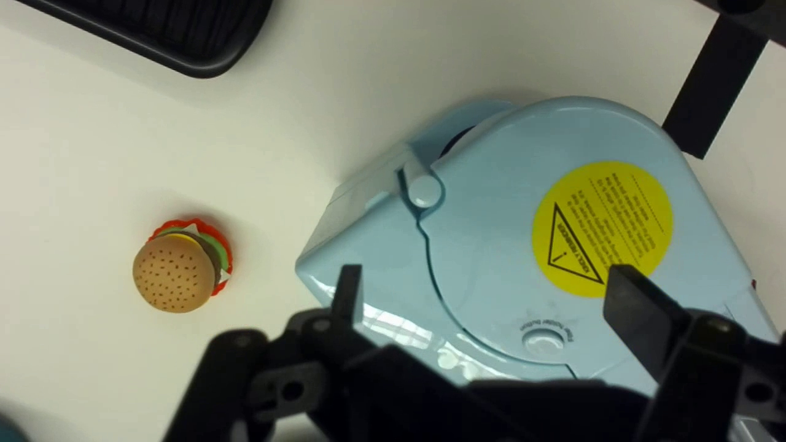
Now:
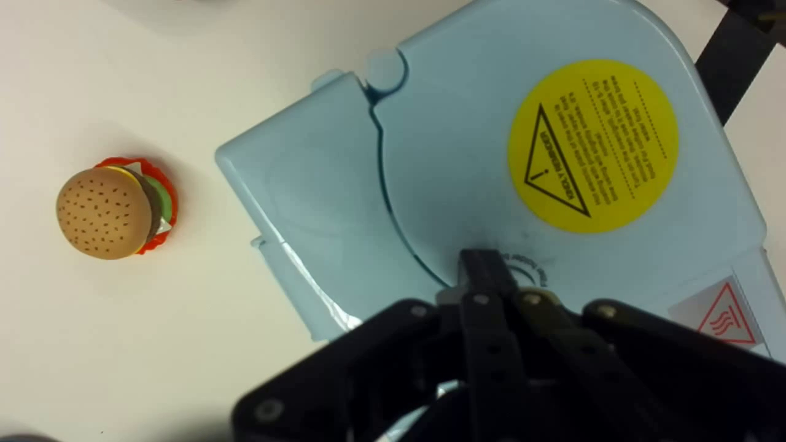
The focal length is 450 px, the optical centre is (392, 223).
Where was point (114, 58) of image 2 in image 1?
[159, 132]
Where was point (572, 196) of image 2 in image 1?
[588, 270]
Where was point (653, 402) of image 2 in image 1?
on the gripper
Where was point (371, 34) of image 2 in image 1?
[387, 82]
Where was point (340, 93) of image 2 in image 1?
[390, 211]
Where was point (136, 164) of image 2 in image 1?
[192, 226]
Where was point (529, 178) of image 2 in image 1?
[551, 260]
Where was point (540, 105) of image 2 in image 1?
[555, 203]
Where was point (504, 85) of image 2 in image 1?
[524, 192]
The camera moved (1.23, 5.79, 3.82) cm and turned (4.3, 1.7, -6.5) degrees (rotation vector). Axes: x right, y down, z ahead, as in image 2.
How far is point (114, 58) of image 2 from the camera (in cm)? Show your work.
Same point in image 1: (159, 132)
Lens distortion: small
Without the rotation = (159, 132) rotated by (-4.3, -1.7, 6.5) degrees = (155, 139)
Shift in y = 139 - 58 = 81 px
Pixels from centre = 139 - 223 = -84 px
Depth = (focal length * move down - pixels from centre * move ahead) / shift = (450 * 5.79 - (-84) * 3.82) / 81 = (2605.5 - (-320.88)) / 81 = 2926.38 / 81 = 36.1 cm
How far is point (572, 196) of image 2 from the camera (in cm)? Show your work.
Same point in image 1: (588, 270)
Lens distortion: small
Without the rotation = (588, 270) rotated by (-4.3, -1.7, 6.5) degrees = (566, 325)
Shift in y = 325 - 196 = 129 px
Pixels from centre = 325 - 223 = 102 px
Depth = (focal length * move down - pixels from centre * move ahead) / shift = (450 * 5.79 - 102 * 3.82) / 129 = (2605.5 - 389.64) / 129 = 2215.86 / 129 = 17.2 cm
